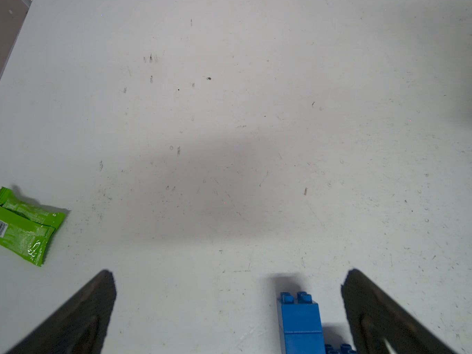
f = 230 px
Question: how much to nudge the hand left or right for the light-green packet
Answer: 22.5 centimetres left or so.

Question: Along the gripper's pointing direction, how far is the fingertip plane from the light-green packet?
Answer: Approximately 12.8 centimetres.

